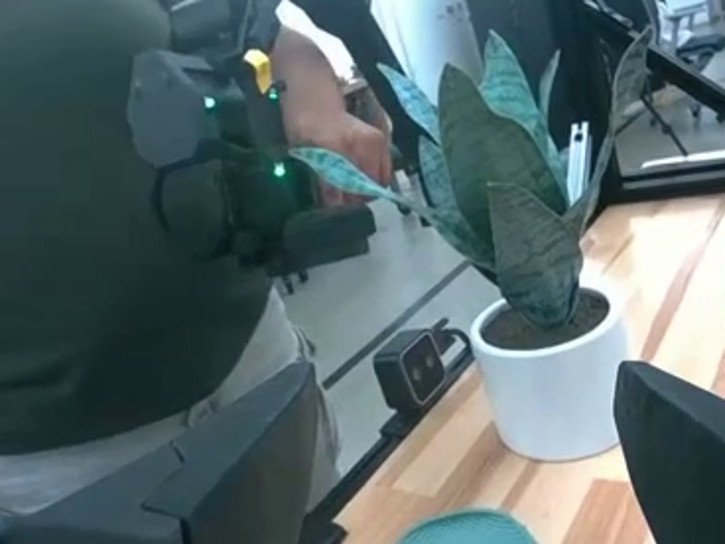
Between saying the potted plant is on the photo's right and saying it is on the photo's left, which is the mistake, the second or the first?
the second
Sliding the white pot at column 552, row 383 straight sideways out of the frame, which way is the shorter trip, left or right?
right
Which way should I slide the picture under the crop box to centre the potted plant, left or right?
left
